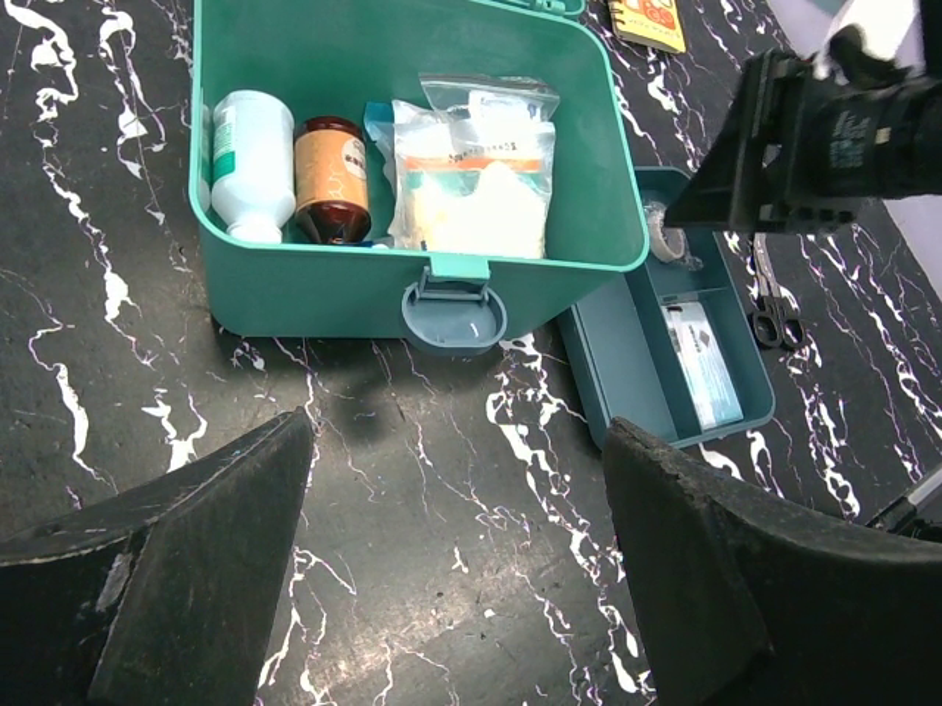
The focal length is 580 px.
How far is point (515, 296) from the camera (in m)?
0.303
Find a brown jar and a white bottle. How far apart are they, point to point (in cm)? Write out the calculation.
Brown jar: pixel (331, 214), depth ≈ 32.8 cm
White bottle: pixel (253, 143), depth ≈ 31.7 cm
Difference in the image plane ≈ 5.5 cm
Depth difference = 32.8 - 31.7 = 1.1 cm
Straight-line distance = √(difference in the image plane² + depth difference²) = √(5.5² + 1.1²) = 5.6 cm
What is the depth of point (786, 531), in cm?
7.4
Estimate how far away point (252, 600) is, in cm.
10.9
